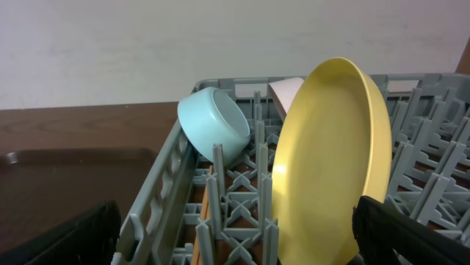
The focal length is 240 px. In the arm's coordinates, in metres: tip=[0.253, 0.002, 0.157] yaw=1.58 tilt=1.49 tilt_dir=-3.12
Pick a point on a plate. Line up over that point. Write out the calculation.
Plate: pixel (331, 162)
Where the gripper would land: below the image
Gap right in the image ≈ 0.081 m
Gap up in the image ≈ 0.101 m
Image right, in the arm's axes = (cos(yaw), sin(yaw)) = (cos(1.58), sin(1.58)) = (-0.009, 1.000)
Image up, in the arm's axes = (-sin(yaw), cos(yaw)) = (-1.000, -0.009)
Move = gap right × image right + gap up × image up = 0.081 × (-0.009, 1.000) + 0.101 × (-1.000, -0.009) = (-0.102, 0.080) m
New position = tip + move = (0.253, 0.002) + (-0.102, 0.080) = (0.151, 0.082) m
Length of the move = √((-0.102)² + 0.080²) = 0.130 m
Lined up before the move (within 0.02 m)? 0.130 ≥ 0.02, so no
